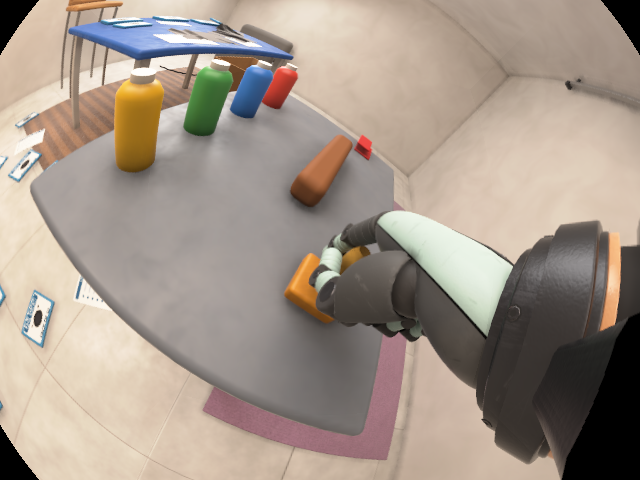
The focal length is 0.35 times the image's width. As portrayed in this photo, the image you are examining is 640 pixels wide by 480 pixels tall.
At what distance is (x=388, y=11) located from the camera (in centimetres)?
175.1

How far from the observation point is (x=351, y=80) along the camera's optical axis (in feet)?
8.546

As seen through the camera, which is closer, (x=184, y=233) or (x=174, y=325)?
(x=174, y=325)

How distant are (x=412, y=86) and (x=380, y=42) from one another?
2.558 feet

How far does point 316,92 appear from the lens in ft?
9.361

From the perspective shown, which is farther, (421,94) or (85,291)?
(421,94)

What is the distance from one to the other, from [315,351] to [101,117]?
1963mm

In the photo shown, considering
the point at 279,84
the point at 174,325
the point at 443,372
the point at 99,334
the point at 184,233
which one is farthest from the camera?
the point at 443,372

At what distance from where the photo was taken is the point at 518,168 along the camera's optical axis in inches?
47.10

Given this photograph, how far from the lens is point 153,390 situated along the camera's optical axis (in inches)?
19.58

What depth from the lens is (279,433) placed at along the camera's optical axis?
24.74 inches

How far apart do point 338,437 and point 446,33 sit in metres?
4.117

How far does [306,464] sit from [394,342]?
866 mm

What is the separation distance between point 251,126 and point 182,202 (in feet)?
0.662

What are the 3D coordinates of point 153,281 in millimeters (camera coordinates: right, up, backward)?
(-124, -31, -132)

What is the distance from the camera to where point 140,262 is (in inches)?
5.19

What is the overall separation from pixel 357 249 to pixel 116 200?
216 mm

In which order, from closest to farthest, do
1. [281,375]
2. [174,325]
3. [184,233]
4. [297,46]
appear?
1. [174,325]
2. [281,375]
3. [184,233]
4. [297,46]

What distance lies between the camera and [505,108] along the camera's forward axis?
5.297 feet

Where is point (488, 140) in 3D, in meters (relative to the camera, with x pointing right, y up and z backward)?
(1.801, 1.064, -1.734)

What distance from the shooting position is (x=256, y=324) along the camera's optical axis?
0.161 metres

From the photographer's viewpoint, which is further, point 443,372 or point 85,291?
point 443,372

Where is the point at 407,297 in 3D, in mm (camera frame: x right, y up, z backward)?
(30, -19, -70)
